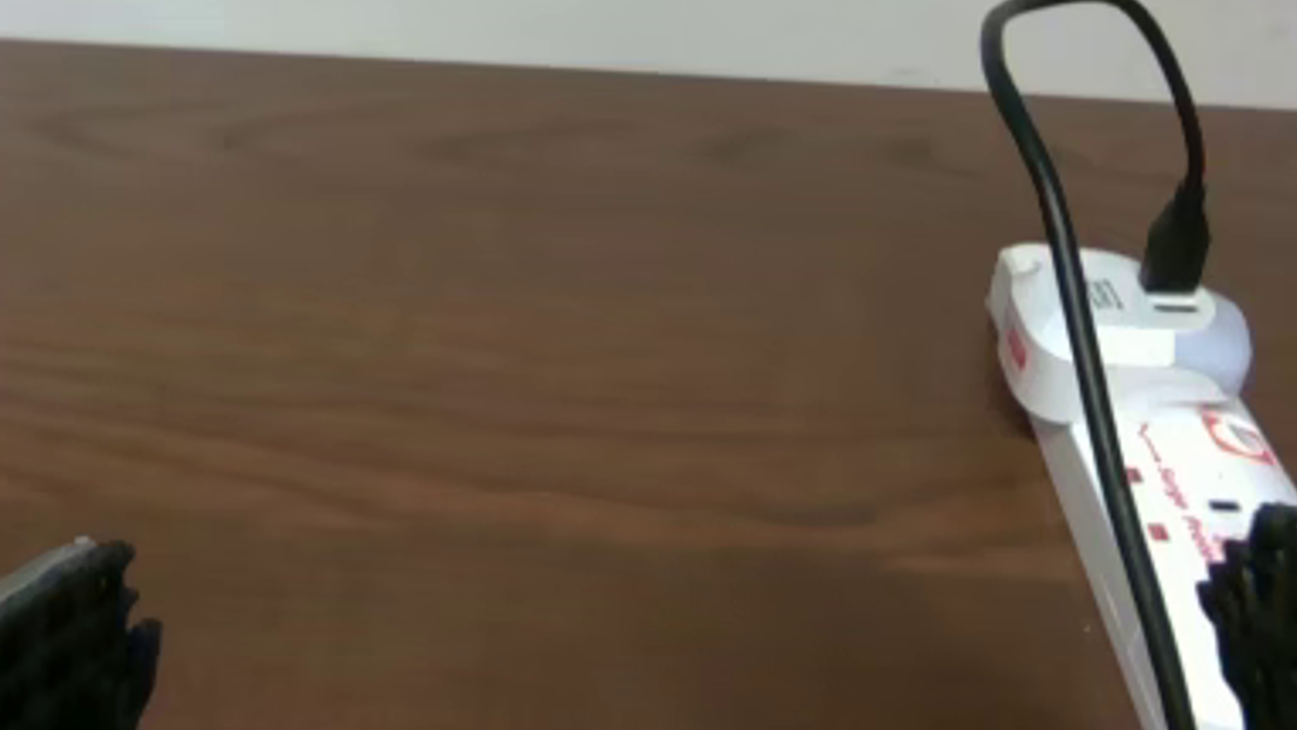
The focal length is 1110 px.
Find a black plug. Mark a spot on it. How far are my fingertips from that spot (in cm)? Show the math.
Where the fingertips would meet: at (646, 633), depth: about 9.5 cm
Black plug: at (1176, 252), depth: about 33.6 cm
Forward = object depth - fingertip depth = 33.6 - 9.5 = 24.1 cm
Right of the fingertips: about 16.2 cm
Down from the fingertips: about -2.7 cm
Straight-line distance = sqrt(forward^2 + right^2 + down^2) = sqrt(24.1^2 + 16.2^2 + (-2.7)^2) = 29.2 cm
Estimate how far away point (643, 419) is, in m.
0.363
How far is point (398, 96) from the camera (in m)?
0.579
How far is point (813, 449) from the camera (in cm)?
35.2
